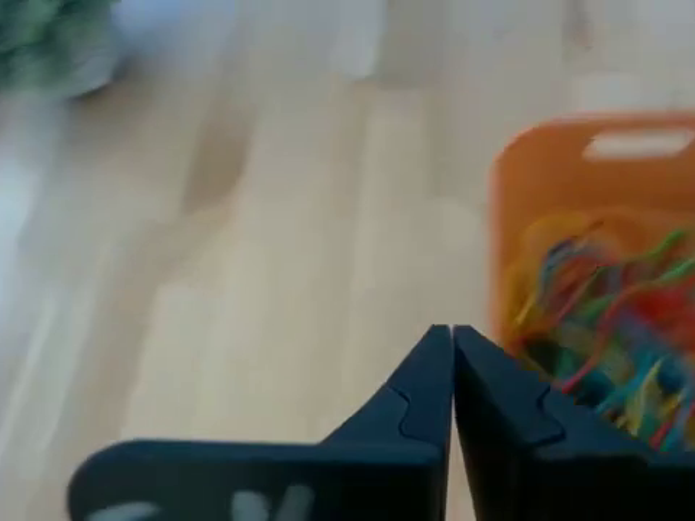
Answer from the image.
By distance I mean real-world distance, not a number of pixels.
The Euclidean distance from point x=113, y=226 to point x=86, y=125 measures 12 cm.
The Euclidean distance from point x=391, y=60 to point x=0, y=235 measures 34 cm.
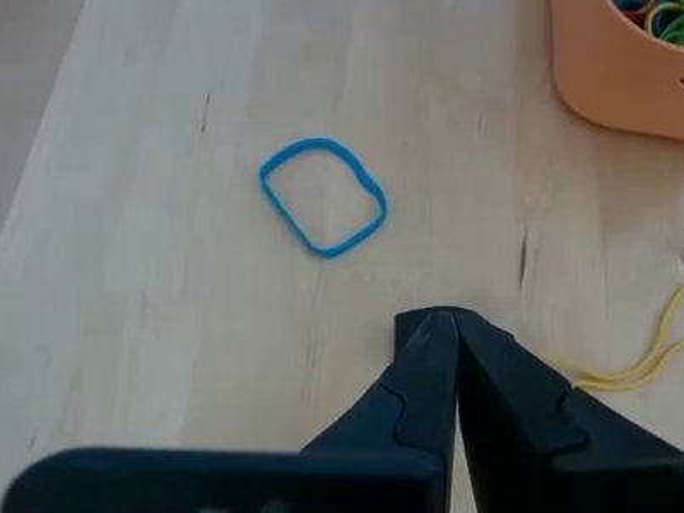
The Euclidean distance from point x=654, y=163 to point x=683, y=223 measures 4 cm.
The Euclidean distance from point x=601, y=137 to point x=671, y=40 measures 7 cm.
